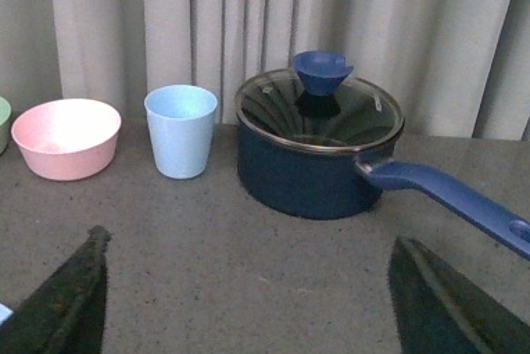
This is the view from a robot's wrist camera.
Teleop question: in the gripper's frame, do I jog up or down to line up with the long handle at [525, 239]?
Move down.
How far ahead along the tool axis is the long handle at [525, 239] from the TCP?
21.1 centimeters from the fingertips.
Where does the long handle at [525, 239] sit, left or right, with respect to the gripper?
Right.
